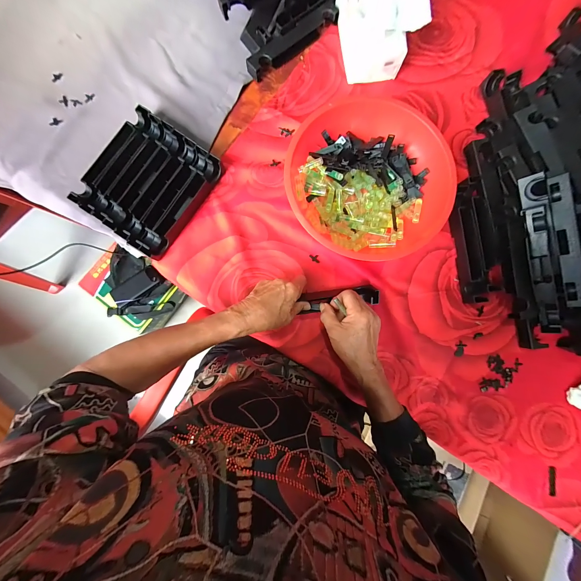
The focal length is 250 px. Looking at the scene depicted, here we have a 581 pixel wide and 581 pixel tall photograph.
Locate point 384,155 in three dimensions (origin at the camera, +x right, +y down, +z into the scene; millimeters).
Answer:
(152, -219, 403)

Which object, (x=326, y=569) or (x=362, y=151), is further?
(x=362, y=151)

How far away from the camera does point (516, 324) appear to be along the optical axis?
1.439 feet

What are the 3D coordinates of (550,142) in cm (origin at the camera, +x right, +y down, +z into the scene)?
(41.7, -23.8, 39.7)

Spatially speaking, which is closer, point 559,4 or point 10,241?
point 559,4

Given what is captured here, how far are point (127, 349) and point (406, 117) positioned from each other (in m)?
0.515

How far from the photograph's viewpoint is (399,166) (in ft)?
1.312

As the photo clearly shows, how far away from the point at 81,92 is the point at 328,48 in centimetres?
46.3

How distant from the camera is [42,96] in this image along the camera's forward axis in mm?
443

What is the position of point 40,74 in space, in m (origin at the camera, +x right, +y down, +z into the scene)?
(-0.453, -0.391, 0.449)

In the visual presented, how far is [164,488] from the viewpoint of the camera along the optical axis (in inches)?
6.88

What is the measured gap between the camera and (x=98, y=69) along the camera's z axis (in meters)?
0.456

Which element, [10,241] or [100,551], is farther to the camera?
[10,241]

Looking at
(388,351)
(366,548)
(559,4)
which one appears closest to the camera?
(366,548)

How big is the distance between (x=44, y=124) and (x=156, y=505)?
62.0cm

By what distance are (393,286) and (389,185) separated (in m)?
0.167

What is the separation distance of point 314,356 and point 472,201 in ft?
1.222

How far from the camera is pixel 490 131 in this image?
443mm

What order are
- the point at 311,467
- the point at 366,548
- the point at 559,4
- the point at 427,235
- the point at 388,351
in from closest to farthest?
the point at 366,548 < the point at 311,467 < the point at 427,235 < the point at 388,351 < the point at 559,4

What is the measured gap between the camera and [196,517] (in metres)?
0.156

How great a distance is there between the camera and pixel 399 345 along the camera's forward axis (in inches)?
16.38

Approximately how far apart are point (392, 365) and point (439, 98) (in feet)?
1.631

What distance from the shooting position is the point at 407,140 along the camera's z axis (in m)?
0.406
